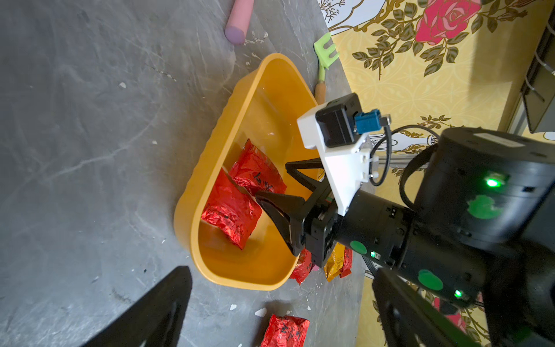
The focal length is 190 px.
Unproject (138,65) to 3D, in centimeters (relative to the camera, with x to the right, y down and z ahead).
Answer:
(-12.7, -8.7, 17.5)

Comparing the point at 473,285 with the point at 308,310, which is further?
the point at 308,310

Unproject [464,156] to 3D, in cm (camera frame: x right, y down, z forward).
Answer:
(11.8, -0.7, 12.3)

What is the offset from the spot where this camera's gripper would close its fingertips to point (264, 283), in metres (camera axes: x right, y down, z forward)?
(-0.015, 0.066, 0.113)

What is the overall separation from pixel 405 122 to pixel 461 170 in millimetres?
697

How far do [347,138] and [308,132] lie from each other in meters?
0.032

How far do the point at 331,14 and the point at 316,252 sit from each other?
0.532m

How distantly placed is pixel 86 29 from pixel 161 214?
0.152 meters

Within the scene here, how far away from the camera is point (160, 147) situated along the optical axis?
189 millimetres

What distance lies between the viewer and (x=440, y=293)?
0.151 meters

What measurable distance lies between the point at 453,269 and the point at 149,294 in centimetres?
19.4

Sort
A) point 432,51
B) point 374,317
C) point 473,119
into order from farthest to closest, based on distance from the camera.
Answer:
point 374,317, point 473,119, point 432,51

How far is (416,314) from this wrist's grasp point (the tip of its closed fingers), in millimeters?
55

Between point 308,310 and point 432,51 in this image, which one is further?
point 432,51

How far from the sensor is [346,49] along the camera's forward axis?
1.780ft

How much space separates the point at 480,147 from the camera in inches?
4.66

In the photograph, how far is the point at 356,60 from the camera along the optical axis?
562 millimetres

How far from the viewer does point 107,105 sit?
0.158 meters

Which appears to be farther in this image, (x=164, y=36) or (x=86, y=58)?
(x=164, y=36)

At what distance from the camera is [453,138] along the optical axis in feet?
0.429

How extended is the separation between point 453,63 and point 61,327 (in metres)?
0.789

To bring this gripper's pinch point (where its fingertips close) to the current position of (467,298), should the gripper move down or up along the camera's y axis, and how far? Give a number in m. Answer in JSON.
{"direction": "down", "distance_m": 0.038}

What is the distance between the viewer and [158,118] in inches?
7.38

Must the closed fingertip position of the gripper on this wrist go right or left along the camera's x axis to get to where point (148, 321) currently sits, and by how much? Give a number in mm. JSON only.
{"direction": "left", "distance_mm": 48}

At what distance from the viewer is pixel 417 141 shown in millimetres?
771

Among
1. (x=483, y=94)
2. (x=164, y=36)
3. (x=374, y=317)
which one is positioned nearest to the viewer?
(x=164, y=36)

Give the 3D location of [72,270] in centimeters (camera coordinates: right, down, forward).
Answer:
(-15.3, 7.1, 14.4)
